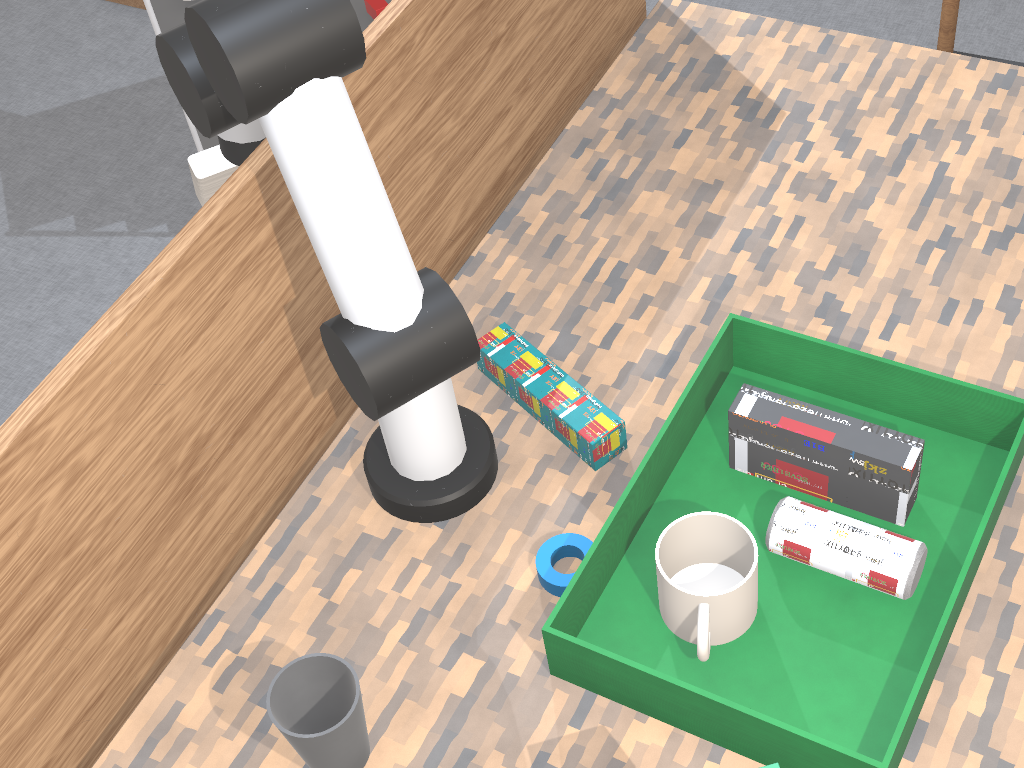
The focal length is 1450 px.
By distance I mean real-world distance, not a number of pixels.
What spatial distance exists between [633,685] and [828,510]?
0.245m

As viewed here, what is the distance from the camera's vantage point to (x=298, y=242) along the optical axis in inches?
54.48

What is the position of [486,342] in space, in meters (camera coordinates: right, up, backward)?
(-0.026, 0.043, -1.497)

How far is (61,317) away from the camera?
303.4 cm

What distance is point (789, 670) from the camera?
4.107 feet

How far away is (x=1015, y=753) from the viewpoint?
1.181 meters

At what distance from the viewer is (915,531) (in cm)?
133.0

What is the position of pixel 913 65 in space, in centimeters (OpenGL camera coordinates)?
(49.2, 39.1, -177.7)

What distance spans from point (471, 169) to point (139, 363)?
1.837 feet

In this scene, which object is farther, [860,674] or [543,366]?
[543,366]

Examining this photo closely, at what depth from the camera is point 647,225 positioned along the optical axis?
164.6cm

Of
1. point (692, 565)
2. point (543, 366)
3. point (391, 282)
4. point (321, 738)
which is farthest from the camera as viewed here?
point (543, 366)

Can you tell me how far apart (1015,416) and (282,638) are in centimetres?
70.7

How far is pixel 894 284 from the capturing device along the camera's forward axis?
1.540 meters

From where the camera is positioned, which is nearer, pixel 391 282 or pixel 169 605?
pixel 391 282

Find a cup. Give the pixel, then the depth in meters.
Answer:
(317, 708), 1.246 meters

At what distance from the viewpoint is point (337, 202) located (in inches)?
46.96

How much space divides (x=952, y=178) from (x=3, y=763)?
115.5cm
